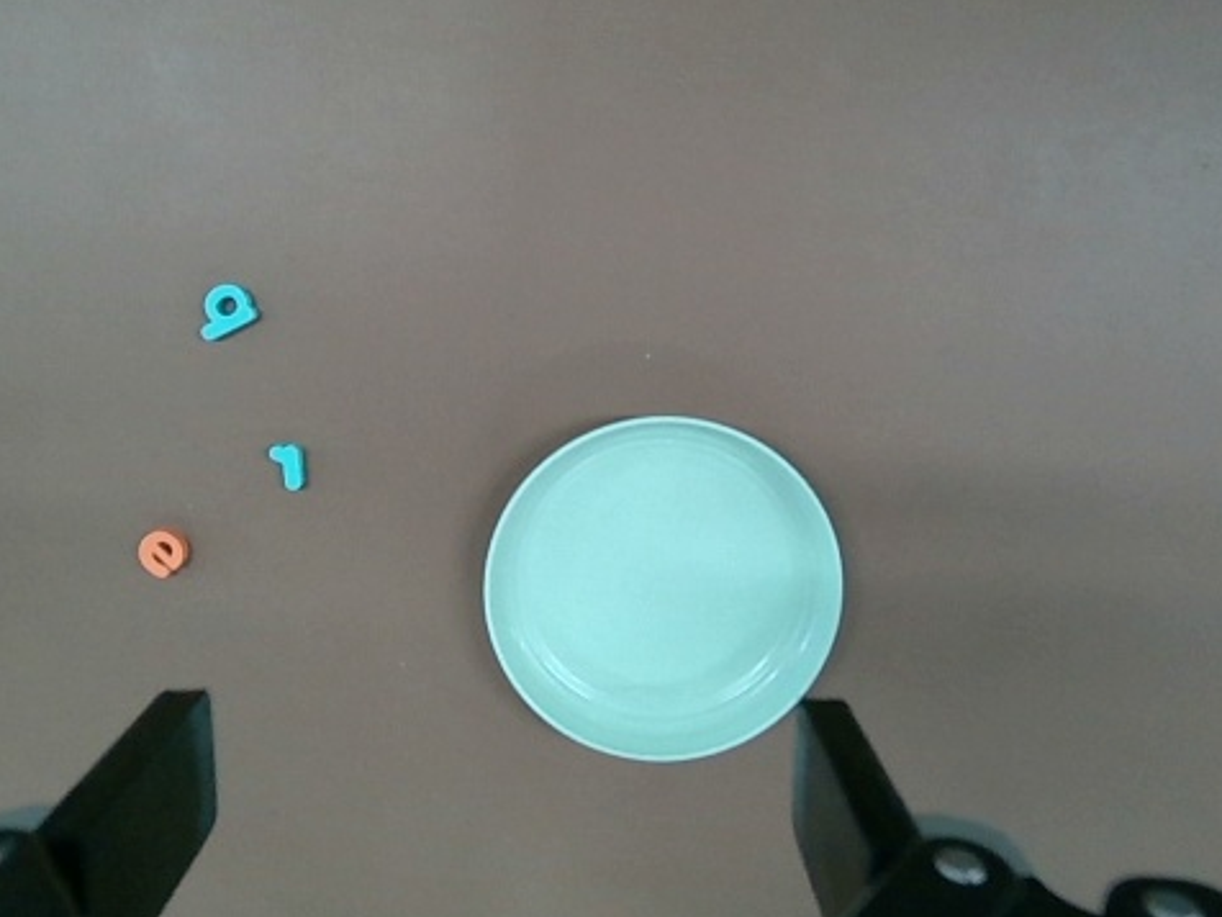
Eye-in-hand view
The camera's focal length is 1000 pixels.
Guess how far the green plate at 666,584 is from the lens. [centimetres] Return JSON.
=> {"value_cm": 56.8}
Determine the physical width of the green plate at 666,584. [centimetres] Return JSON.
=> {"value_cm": 19.8}
